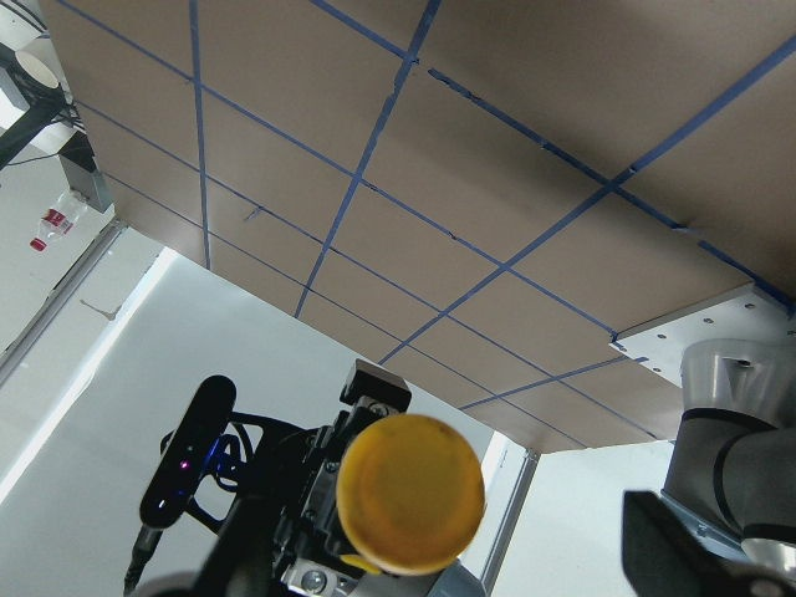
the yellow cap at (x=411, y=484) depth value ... 14.2 centimeters
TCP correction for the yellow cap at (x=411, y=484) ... 0.9 centimeters left, then 1.4 centimeters up
